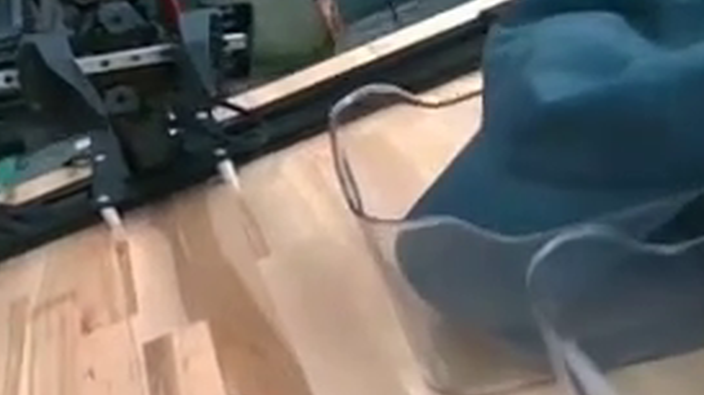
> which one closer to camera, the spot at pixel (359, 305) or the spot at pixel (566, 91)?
The spot at pixel (566, 91), I think.
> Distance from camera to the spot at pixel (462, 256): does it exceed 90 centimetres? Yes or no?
No
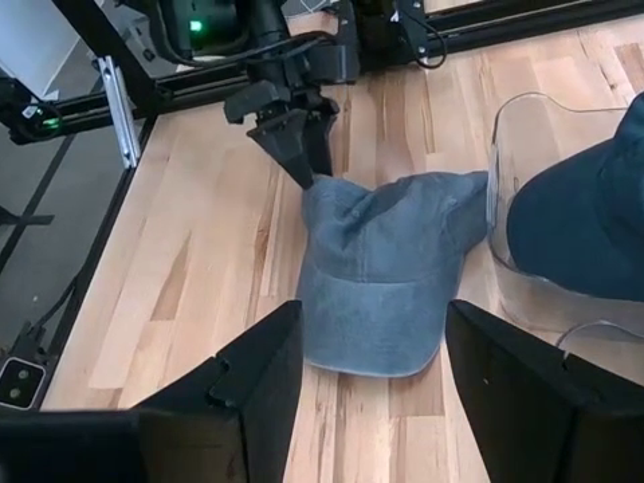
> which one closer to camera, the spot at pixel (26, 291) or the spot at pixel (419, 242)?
The spot at pixel (419, 242), I think.
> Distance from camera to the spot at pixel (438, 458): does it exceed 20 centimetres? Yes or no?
Yes
